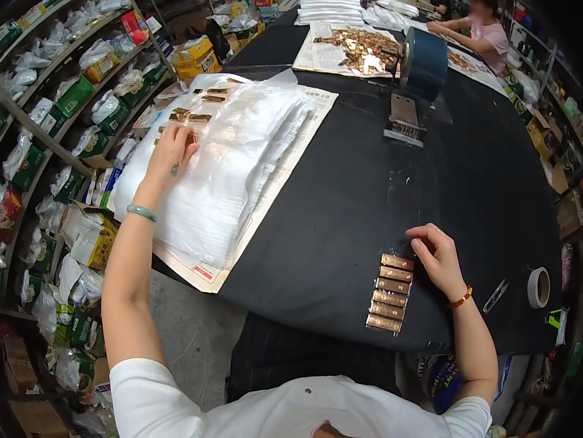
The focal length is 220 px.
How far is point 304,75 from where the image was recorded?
1.844 feet

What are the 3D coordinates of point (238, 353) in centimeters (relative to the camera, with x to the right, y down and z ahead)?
(-11.2, 29.5, 41.9)

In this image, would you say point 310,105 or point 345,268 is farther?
point 310,105

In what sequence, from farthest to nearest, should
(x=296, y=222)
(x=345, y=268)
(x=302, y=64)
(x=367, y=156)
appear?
(x=302, y=64)
(x=367, y=156)
(x=296, y=222)
(x=345, y=268)

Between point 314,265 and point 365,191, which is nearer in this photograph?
point 314,265

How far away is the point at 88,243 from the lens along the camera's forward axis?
685 millimetres

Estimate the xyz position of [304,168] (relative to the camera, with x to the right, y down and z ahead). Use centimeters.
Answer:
(2.7, -9.8, 42.7)

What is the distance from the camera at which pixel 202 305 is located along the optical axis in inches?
40.56

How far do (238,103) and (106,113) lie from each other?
117.4 centimetres

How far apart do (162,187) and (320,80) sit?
49.5cm

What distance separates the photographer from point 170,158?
32.7cm

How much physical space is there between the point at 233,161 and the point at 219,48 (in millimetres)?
1699

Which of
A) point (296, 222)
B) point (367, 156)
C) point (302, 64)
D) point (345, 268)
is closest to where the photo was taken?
point (345, 268)

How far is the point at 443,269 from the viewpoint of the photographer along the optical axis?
0.862 ft

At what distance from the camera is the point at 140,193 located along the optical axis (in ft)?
1.02

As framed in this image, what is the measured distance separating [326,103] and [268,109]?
0.20m

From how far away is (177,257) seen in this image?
35.9cm

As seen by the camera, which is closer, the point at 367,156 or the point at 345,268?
the point at 345,268

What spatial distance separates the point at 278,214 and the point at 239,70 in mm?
547

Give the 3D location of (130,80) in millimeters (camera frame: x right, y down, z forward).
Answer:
(-970, -896, 928)

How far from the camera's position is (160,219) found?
1.171ft

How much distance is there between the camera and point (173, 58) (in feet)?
3.74

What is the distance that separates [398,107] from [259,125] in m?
0.37
